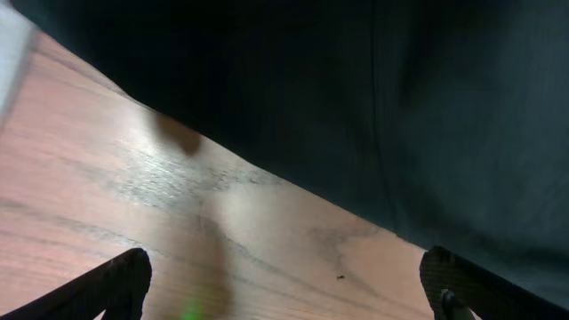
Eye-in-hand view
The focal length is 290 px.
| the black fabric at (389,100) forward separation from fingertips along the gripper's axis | 5.7 cm |
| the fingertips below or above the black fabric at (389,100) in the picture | below |
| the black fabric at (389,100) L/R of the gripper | right |
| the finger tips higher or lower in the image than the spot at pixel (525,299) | higher |
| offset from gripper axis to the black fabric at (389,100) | 4.7 cm to the right; 3.9 cm up |
